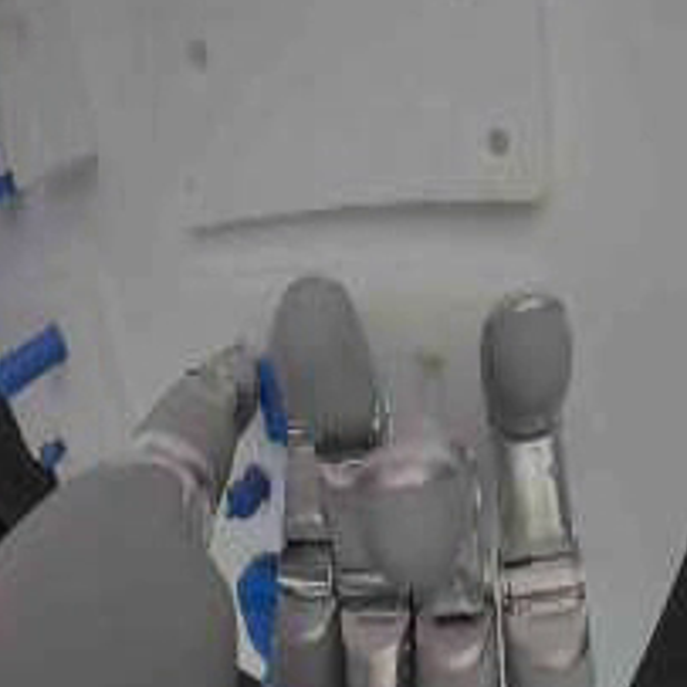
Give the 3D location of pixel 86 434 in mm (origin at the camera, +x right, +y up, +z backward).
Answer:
(-136, -34, -220)

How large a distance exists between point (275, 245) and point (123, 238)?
7.0 centimetres

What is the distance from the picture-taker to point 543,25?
9.5cm

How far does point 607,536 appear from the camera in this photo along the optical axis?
0.391ft

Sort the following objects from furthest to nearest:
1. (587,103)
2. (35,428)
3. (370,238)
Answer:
1. (35,428)
2. (370,238)
3. (587,103)

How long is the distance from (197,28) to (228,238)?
2.08 inches

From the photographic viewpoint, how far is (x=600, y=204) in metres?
0.100

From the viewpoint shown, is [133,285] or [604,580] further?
[133,285]

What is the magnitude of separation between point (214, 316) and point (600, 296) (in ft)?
0.388

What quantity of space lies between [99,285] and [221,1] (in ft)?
0.368

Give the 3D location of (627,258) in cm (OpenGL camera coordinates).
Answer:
(6.6, 1.9, -10.0)

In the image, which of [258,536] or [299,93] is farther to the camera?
[258,536]

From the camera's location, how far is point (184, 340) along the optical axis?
16.9 cm

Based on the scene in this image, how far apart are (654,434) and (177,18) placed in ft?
0.524

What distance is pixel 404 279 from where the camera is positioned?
0.407 ft

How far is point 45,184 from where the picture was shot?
181 mm

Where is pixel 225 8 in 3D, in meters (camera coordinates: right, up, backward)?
(-0.029, 0.076, -0.119)

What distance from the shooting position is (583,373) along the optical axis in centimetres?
11.2

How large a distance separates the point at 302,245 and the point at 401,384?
1.67 inches

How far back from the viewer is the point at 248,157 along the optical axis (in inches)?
5.07

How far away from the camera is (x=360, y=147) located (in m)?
0.115

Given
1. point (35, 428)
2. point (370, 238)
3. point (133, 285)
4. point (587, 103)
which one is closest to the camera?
point (587, 103)
